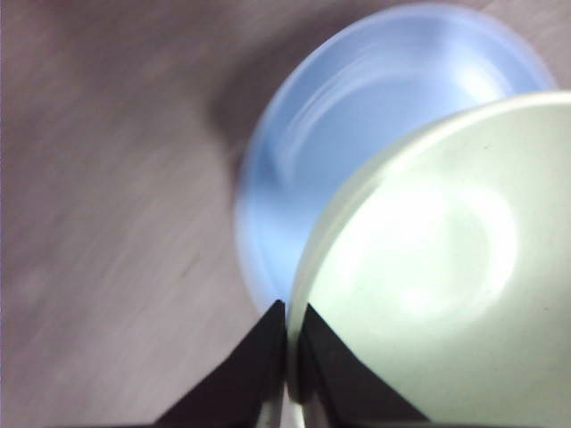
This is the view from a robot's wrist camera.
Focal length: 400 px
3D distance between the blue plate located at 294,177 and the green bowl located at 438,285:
10.2 cm.
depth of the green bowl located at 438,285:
15.7 cm.
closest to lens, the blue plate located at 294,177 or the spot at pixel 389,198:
The spot at pixel 389,198.
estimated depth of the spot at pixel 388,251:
15.0 cm.
